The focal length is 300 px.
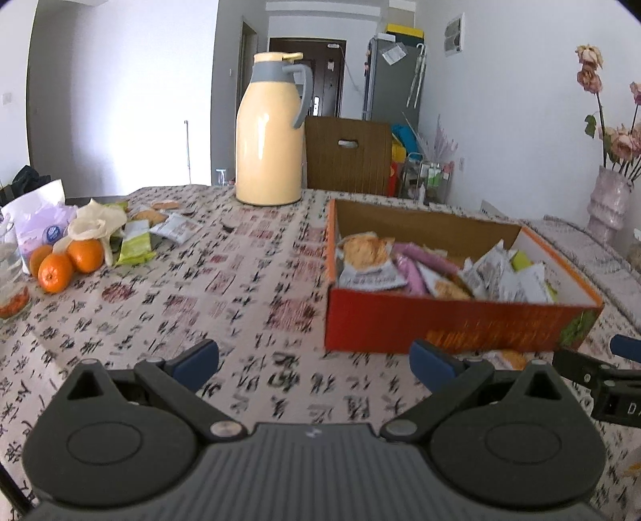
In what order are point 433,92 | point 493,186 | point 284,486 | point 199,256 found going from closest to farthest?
1. point 284,486
2. point 199,256
3. point 493,186
4. point 433,92

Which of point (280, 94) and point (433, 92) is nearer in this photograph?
point (280, 94)

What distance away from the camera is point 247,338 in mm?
266

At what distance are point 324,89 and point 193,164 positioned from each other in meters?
2.757

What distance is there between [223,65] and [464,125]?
2.287 m

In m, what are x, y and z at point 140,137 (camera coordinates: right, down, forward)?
(-1.757, -1.313, 2.422)

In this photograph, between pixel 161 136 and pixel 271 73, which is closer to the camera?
pixel 271 73

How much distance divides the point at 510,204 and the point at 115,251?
1550 mm

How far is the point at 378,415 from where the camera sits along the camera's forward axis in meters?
0.203

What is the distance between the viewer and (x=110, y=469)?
3.8 cm

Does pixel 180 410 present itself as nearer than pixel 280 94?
Yes

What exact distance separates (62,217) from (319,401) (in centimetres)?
46.3

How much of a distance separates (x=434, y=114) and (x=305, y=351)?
2716mm

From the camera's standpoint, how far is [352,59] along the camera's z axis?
3.835 metres

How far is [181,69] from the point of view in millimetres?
2108

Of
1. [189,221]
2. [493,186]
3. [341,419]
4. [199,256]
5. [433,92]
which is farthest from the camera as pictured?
[433,92]

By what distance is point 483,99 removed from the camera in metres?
1.402

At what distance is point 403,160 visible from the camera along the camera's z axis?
245.0 cm

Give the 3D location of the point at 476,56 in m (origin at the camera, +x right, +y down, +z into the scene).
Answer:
(1.055, -1.386, 1.382)

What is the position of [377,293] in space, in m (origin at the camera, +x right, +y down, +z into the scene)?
(0.047, 0.019, 0.222)

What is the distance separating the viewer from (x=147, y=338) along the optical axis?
25.0cm

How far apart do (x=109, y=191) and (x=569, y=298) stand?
3703 mm

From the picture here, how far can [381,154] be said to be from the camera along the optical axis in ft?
3.940
